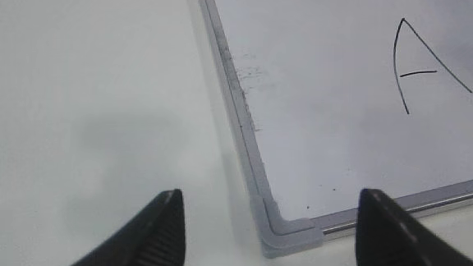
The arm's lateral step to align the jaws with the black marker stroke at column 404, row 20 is 16.0 centimeters right.
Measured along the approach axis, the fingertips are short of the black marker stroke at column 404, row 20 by 37.9 centimeters.
